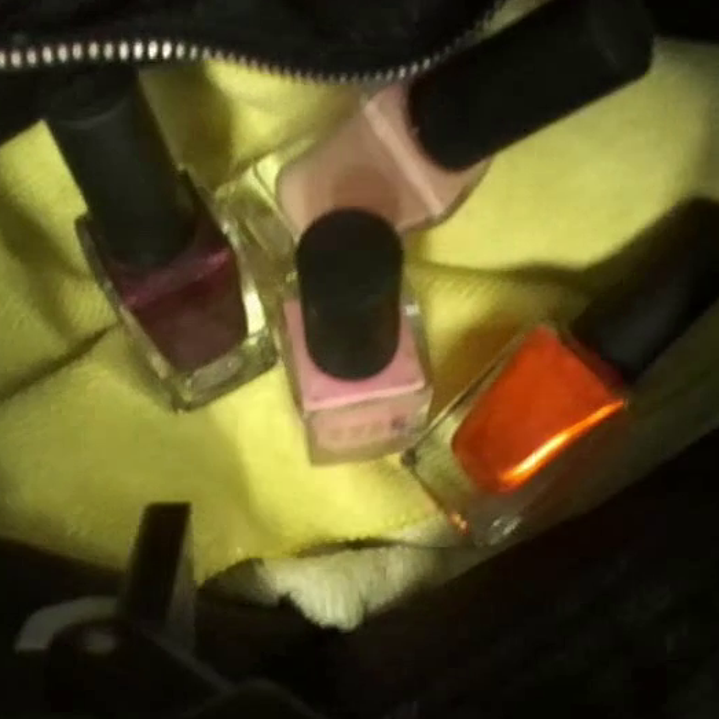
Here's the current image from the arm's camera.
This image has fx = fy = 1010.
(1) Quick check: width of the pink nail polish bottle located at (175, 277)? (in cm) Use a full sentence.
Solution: The width of the pink nail polish bottle located at (175, 277) is 2.5 cm.
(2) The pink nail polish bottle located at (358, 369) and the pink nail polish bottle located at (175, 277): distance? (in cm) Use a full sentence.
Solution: The vector from the pink nail polish bottle located at (358, 369) to the pink nail polish bottle located at (175, 277) has a length of 4.0 cm.
